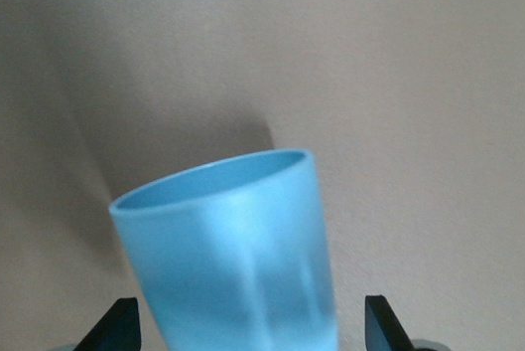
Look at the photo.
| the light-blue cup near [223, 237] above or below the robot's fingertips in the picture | Above. |
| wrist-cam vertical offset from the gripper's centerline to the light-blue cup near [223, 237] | Up: 4.3 cm. |
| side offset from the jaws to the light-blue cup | Left: 0.6 cm. |
